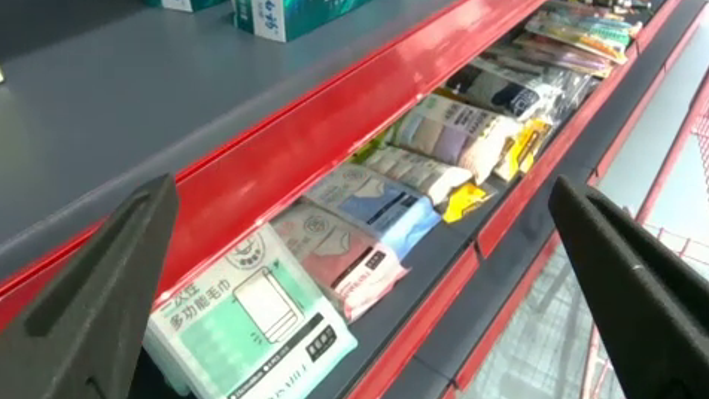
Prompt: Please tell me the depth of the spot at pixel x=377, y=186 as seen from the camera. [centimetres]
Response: 75.0

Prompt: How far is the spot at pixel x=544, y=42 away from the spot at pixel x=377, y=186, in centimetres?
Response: 71.1

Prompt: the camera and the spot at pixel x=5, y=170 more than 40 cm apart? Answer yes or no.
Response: No.

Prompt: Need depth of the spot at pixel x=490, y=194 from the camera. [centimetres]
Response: 80.8

